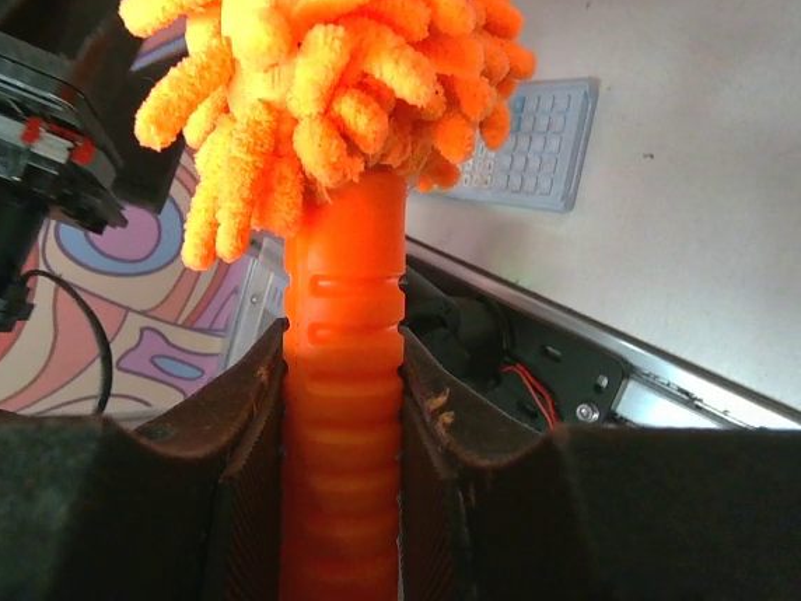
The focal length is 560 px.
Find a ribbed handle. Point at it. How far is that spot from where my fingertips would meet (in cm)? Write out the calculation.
Where the fingertips would meet: pixel (345, 335), depth ≈ 14.9 cm
Ribbed handle: pixel (345, 261), depth ≈ 10.3 cm
Ahead = object depth - fingertip depth = 10.3 - 14.9 = -4.6 cm
Right of the fingertips ≈ 0.0 cm
Down from the fingertips ≈ -1.9 cm
Total distance = √(ahead² + right² + down²) = √((-4.6)² + 0.0² + (-1.9)²) = 5.0 cm
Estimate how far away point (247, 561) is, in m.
0.071
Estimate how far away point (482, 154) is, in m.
0.386
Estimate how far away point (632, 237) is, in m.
0.323
